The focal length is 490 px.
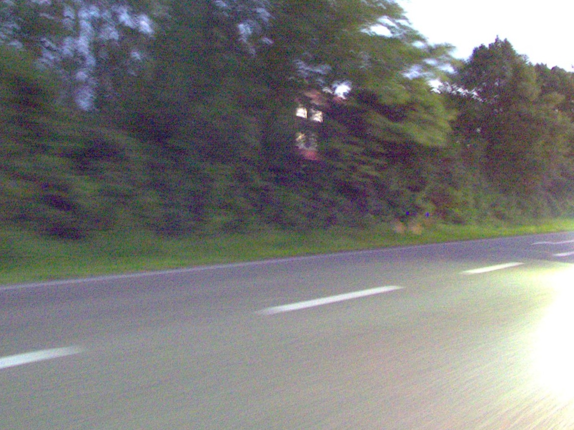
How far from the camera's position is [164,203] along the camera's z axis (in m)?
15.2

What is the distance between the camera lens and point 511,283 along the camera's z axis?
9.49 metres

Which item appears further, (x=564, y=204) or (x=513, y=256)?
(x=564, y=204)

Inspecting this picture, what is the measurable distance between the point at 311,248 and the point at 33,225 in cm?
815

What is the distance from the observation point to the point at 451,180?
29.2 m

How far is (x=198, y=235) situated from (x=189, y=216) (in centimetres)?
105

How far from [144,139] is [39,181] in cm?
437

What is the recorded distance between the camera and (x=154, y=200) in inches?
573

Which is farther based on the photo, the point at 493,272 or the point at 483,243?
the point at 483,243

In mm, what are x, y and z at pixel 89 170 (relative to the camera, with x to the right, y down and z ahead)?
(-5623, -1215, 13273)

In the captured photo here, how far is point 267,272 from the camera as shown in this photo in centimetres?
978

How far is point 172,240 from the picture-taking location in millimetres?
13025

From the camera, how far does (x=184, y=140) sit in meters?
16.1

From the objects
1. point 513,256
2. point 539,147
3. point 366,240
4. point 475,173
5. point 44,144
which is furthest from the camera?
point 539,147

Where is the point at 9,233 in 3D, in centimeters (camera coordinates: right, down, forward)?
(-658, 44, 1088)

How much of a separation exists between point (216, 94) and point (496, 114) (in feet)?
93.7

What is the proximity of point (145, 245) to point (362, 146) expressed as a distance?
1426 cm

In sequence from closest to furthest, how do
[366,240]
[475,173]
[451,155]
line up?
[366,240], [451,155], [475,173]

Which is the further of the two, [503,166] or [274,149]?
[503,166]

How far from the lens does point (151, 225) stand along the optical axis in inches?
570

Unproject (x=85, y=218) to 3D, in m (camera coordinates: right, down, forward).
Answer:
(-5.41, 0.11, 12.52)

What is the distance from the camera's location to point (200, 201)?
16.2 metres

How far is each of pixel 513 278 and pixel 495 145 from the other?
96.6 ft
